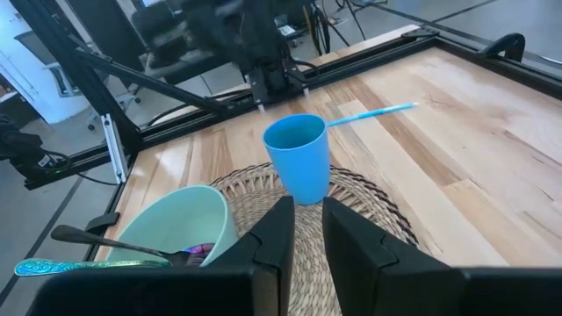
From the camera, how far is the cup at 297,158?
12.5 inches
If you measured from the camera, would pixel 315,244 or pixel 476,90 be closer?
pixel 315,244
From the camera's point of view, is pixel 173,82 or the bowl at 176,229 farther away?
pixel 173,82
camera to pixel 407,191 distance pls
14.3 inches
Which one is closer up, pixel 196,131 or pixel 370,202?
pixel 370,202
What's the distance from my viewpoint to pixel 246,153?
21.5 inches
